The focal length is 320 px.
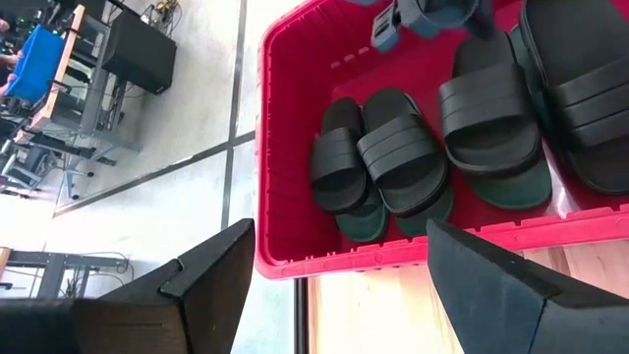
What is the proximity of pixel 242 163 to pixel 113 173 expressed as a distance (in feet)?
7.002

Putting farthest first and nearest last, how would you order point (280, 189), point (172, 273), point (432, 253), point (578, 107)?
point (280, 189)
point (578, 107)
point (432, 253)
point (172, 273)

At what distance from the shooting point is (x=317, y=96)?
63.7 centimetres

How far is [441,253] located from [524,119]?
1.170 feet

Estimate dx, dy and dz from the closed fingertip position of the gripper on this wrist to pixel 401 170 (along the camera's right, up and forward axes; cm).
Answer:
(10.5, 3.1, 32.2)

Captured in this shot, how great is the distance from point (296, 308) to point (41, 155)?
4.446m

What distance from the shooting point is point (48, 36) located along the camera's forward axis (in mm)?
2726

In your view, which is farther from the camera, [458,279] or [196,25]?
[196,25]

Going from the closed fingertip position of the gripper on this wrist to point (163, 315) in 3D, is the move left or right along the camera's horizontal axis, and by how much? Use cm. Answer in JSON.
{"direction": "left", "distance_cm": 3.5}

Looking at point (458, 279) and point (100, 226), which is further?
point (100, 226)

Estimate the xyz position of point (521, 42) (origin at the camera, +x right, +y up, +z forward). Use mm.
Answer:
(288, 192, 443)

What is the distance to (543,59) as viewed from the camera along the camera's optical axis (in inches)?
15.55

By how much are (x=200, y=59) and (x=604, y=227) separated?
130.06 inches

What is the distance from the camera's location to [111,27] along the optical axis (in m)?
3.092

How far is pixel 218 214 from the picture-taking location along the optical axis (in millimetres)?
2203

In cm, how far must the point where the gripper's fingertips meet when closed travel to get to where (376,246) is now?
24.6

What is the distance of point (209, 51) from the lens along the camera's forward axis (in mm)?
2961

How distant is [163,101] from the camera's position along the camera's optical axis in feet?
10.632

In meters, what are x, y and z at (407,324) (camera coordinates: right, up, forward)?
(0.139, -0.223, 0.486)

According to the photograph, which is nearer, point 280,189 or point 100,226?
point 280,189

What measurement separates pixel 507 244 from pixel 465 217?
0.704 feet

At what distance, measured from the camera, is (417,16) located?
259mm

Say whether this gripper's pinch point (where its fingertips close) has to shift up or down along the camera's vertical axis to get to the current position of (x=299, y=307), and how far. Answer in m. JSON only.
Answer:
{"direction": "down", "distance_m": 0.218}

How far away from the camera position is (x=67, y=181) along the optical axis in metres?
3.942

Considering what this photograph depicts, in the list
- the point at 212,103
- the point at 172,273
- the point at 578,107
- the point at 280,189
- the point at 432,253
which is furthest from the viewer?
the point at 212,103

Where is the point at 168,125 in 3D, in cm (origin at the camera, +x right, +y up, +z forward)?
(-141.8, 52.1, 303.8)

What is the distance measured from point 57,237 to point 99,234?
1180mm
